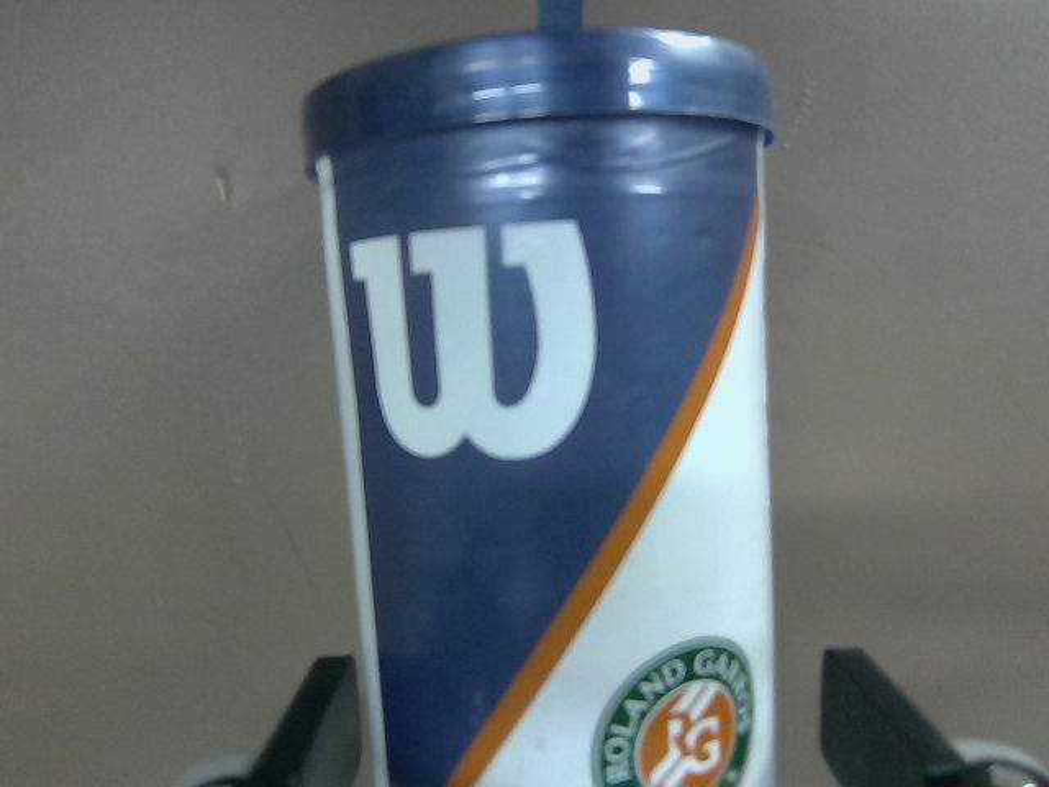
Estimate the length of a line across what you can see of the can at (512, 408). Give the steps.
Actual size ≈ 6.5 cm
Opposite edges: (341, 409), (764, 407)
Size in the image = sqrt((764 - 341)^2 + (409 - 407)^2) = 423 px
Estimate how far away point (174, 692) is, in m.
0.18
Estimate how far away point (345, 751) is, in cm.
13.6
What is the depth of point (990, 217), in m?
0.18
